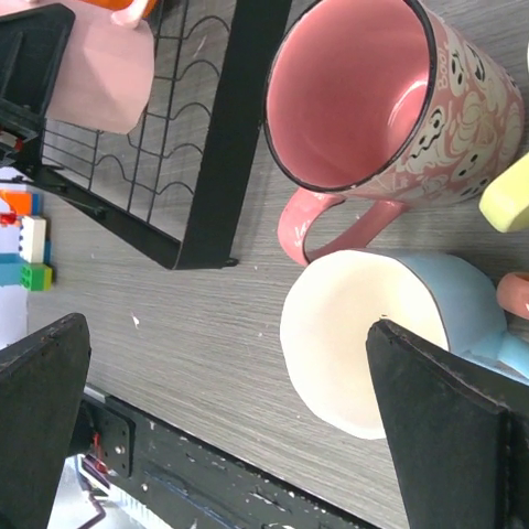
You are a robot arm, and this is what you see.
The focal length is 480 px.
Relative to the glossy pale pink ceramic mug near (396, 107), is the camera's pointing error a leftward one?
yes
If this image were projected onto a see-through screen, is the glossy pale pink ceramic mug on the left or right for viewers behind the screen?
left
